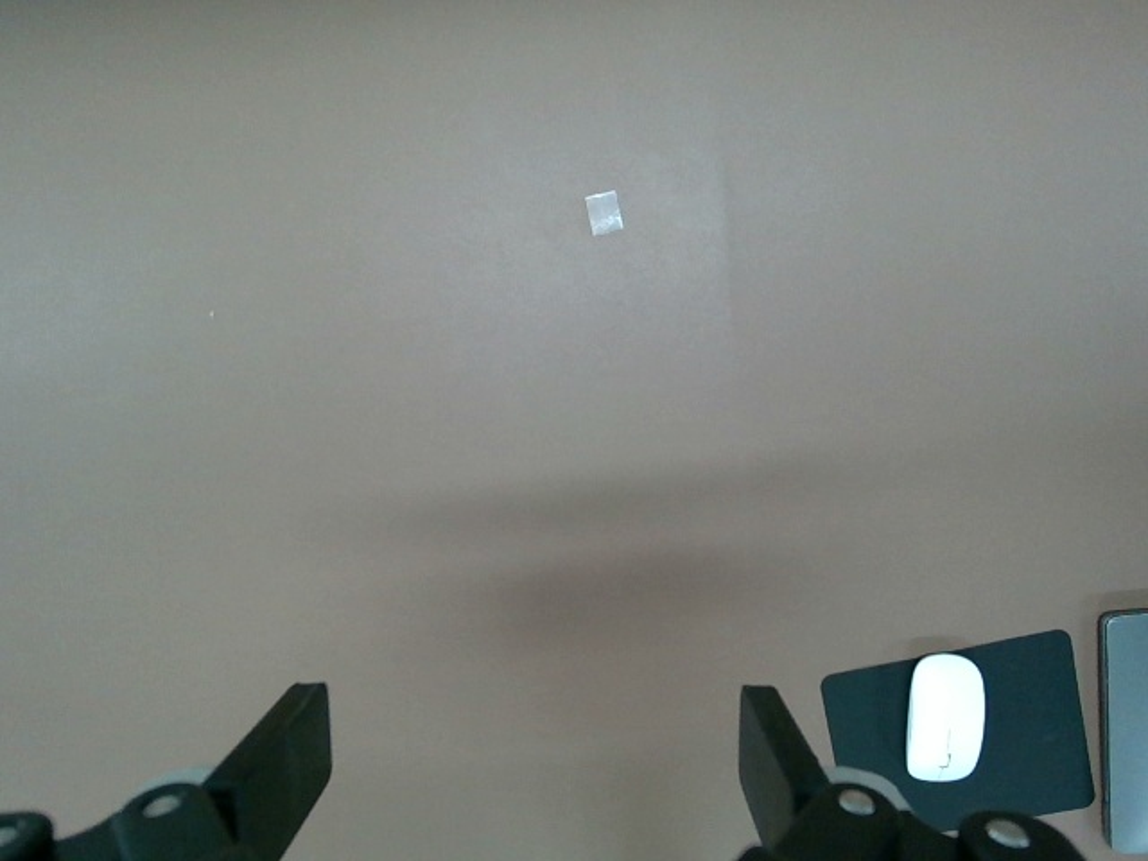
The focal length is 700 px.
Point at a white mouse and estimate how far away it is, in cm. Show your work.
Pixel: (946, 695)
Edge pixels: (942, 780), (950, 655)
Span in the image = sqrt((950 - 942)**2 + (780 - 655)**2) = 125 px
Real span ~ 10.6 cm
Distance from the camera = focal length * real span / span in the image = 700 * 10.6 / 125 = 59.4 cm
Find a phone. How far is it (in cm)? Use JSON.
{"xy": [1121, 626], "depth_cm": 54.6}
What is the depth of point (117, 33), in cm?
53.1
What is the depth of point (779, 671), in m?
0.578
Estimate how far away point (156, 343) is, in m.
0.566
